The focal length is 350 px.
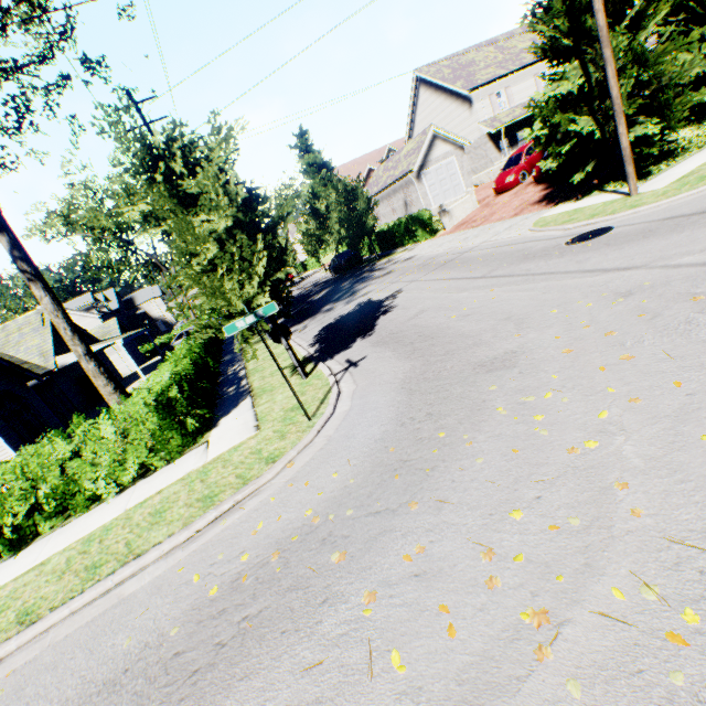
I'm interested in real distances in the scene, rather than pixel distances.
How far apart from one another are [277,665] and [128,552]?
377cm

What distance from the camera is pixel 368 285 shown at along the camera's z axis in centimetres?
1869

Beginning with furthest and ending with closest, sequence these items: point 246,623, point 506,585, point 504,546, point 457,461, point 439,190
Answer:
point 439,190, point 457,461, point 246,623, point 504,546, point 506,585

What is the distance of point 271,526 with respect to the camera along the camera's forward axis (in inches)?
181

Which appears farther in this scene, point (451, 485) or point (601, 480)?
point (451, 485)

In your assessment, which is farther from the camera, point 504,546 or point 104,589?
point 104,589

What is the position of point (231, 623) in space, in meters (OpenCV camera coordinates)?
(-1.23, 2.73, 3.56)

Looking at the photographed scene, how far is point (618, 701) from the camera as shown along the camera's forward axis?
6.39 ft

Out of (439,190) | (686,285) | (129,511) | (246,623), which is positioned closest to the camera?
(246,623)

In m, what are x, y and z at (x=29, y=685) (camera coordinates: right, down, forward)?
(-3.71, 3.81, 4.04)

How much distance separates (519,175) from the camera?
70.6ft

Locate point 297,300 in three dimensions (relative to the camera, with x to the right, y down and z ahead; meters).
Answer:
(-4.34, -4.08, 27.50)

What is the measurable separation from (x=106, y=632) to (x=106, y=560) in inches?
59.9

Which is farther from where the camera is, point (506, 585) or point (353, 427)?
point (353, 427)

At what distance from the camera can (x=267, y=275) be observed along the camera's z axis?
7.67m

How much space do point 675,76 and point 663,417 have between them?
47.2ft

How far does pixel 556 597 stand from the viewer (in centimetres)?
250

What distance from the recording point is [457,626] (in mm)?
2621

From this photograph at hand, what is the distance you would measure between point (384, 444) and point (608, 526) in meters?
2.81

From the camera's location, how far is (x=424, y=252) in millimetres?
20266

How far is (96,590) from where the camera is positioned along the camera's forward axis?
194 inches

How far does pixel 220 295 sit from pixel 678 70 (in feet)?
53.4

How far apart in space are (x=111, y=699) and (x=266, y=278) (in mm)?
6619
